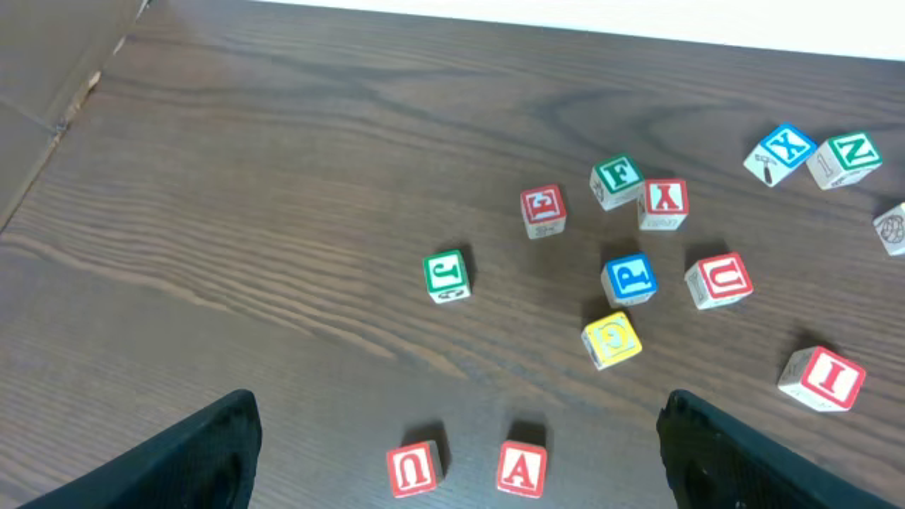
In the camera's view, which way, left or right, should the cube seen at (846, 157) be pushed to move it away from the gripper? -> Right.
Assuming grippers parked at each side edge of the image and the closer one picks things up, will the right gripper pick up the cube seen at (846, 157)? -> Yes.
